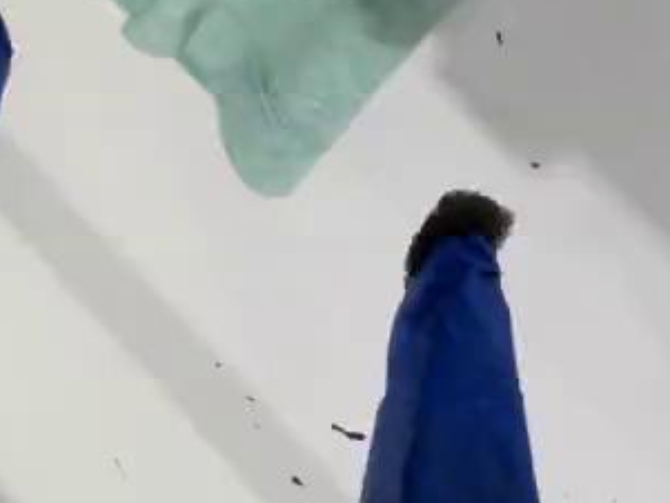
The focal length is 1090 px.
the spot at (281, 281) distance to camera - 0.278 meters.
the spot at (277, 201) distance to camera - 0.267 meters.
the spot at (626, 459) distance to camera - 0.227 meters.
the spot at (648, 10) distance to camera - 0.185 meters.
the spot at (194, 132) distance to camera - 0.274 meters.
